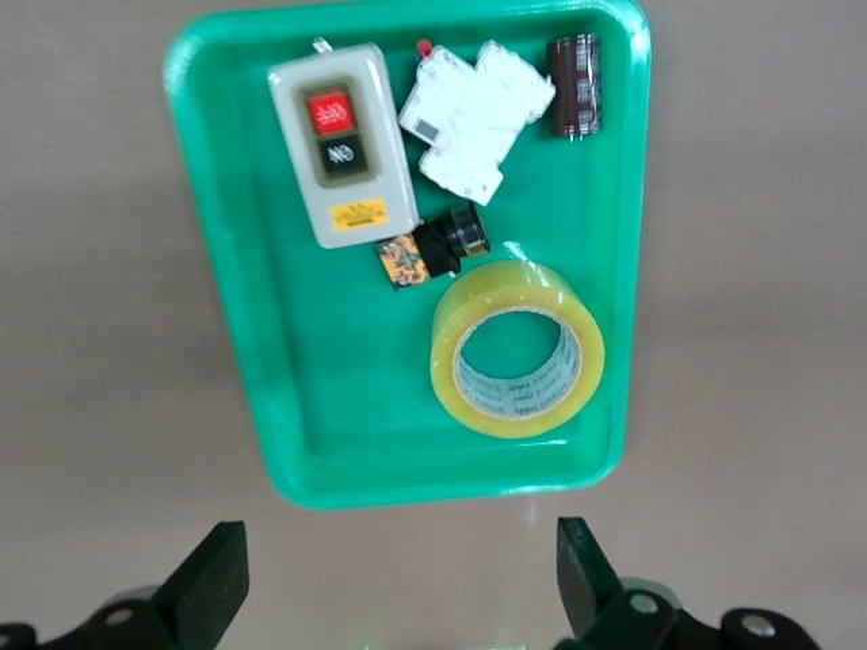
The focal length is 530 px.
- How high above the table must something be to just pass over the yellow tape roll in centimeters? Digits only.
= 5.1
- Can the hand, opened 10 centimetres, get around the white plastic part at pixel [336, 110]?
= Yes
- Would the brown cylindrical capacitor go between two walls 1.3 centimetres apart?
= No
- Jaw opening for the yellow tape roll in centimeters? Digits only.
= 10.8
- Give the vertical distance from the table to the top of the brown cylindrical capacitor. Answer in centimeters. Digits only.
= 2.8
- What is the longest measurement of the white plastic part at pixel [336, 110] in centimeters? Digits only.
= 9.6
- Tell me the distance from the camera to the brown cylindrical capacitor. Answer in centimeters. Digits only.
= 28.2
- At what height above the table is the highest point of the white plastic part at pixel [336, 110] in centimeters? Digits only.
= 5.3
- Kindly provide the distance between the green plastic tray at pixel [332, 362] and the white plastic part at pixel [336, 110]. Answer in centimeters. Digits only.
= 17.9
